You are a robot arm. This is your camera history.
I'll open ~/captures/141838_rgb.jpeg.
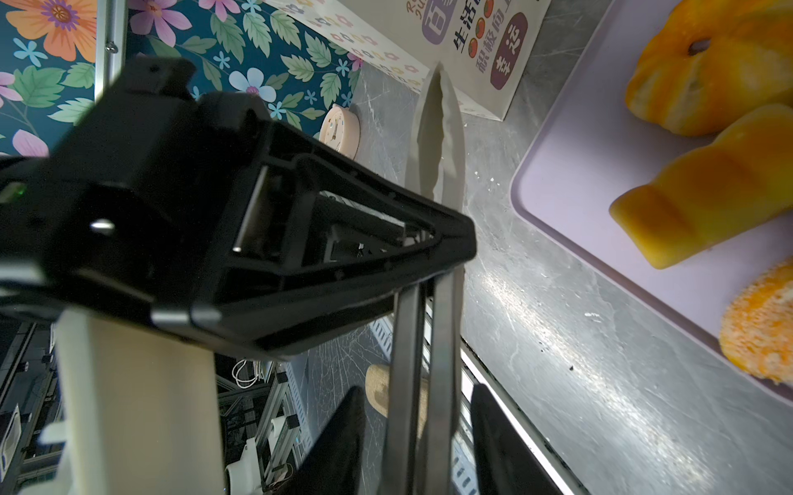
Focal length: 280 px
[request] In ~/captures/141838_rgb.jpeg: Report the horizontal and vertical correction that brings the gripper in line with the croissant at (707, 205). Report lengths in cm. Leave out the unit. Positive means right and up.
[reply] 16.6, 3.3
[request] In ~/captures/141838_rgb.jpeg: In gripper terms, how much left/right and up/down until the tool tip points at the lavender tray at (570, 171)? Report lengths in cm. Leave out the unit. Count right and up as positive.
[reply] 15.9, 1.8
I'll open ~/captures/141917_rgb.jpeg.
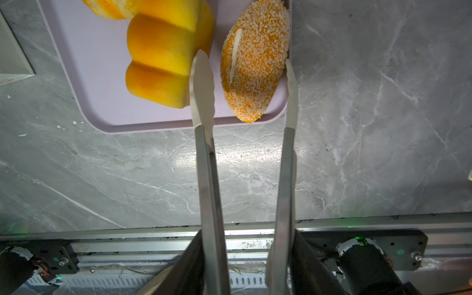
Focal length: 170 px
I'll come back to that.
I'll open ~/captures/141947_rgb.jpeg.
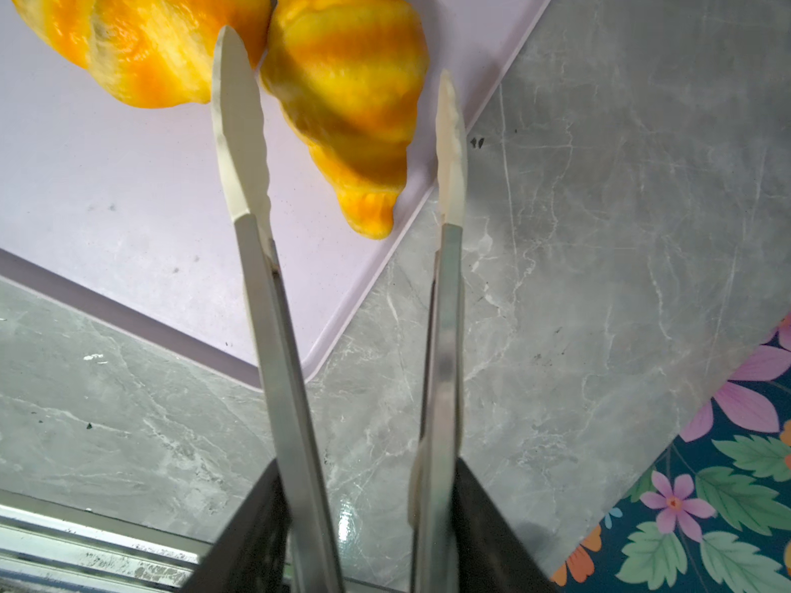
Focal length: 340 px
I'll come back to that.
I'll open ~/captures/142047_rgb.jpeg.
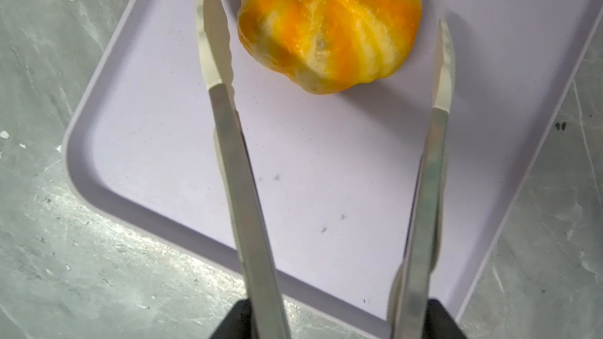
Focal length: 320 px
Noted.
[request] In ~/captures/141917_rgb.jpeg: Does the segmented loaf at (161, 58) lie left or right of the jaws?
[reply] left
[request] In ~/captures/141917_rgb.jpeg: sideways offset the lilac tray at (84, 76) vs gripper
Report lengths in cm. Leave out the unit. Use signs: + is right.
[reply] -20.5
